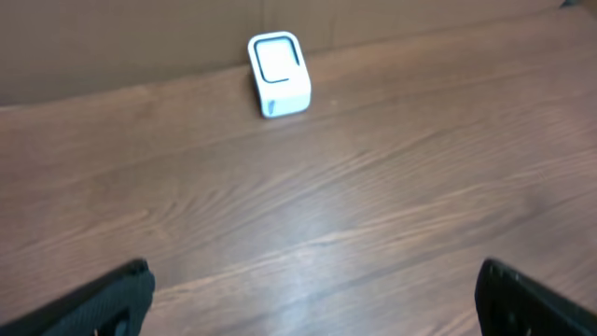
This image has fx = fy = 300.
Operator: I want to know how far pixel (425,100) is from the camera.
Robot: 60.9 cm
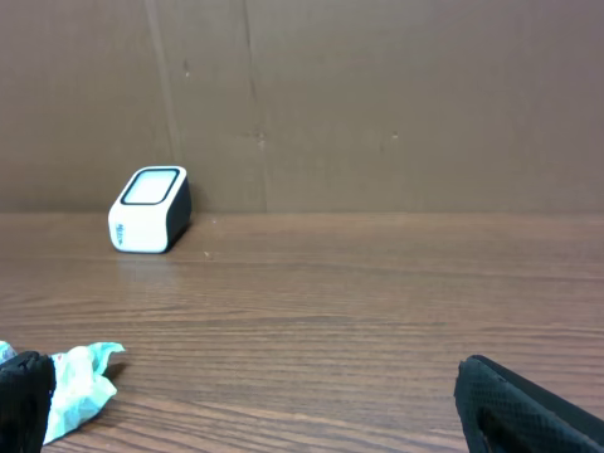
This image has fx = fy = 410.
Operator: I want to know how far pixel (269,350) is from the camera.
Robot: 37.1 cm
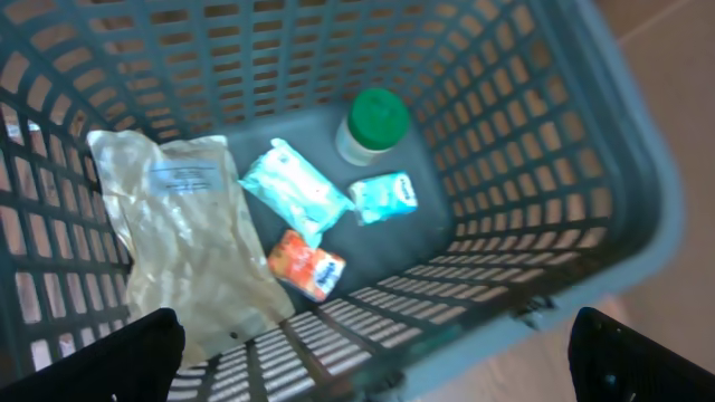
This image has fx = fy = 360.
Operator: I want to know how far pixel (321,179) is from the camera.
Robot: 42.5 cm
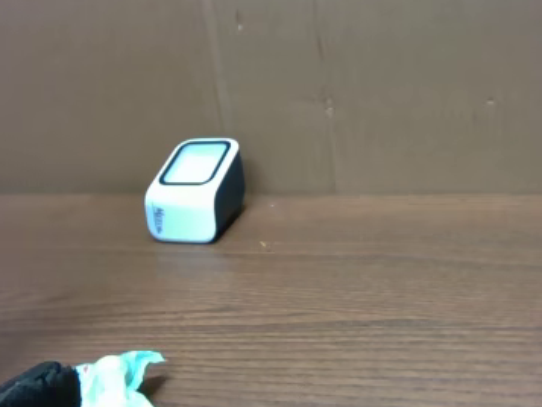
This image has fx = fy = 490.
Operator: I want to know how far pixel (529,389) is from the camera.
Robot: 30.6 cm
